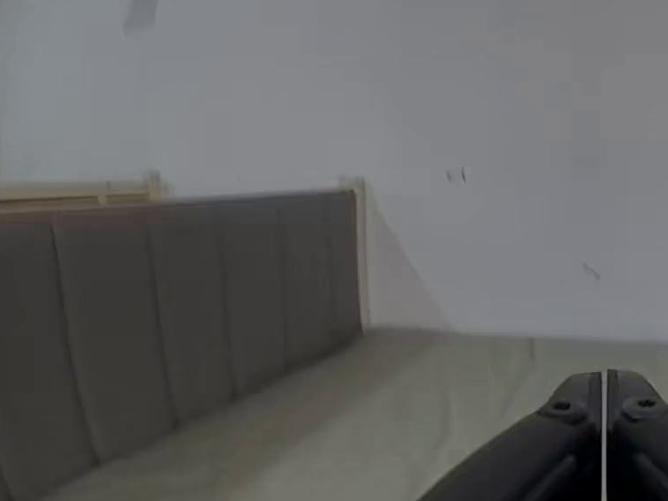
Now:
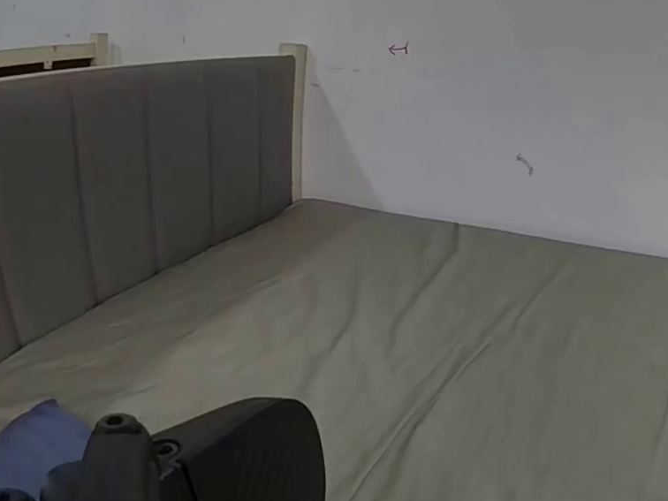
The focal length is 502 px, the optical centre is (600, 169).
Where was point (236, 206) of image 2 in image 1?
[310, 333]
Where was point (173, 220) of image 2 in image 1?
[251, 347]
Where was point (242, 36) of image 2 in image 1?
[299, 171]
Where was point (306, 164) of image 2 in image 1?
[372, 293]
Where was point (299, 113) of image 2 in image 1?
[363, 243]
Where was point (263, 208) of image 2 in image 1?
[336, 337]
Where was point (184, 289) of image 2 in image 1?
[268, 413]
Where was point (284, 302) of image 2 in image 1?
[375, 421]
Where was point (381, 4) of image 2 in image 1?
[435, 133]
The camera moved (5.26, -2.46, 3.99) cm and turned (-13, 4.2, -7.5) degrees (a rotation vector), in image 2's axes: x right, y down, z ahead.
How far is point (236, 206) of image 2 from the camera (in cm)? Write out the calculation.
Same point in image 1: (310, 333)
Lens distortion: too large to triangulate
Depth by eye ≈ 85.9 cm
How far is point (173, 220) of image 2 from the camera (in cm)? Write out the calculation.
Same point in image 1: (251, 347)
Lens distortion: too large to triangulate
Depth by eye ≈ 67.2 cm
